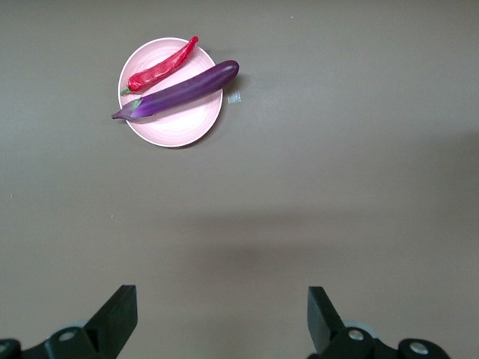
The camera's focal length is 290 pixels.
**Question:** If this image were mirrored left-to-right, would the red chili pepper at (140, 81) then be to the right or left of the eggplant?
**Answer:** right

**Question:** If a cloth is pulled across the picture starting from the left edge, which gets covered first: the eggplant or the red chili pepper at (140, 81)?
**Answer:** the red chili pepper

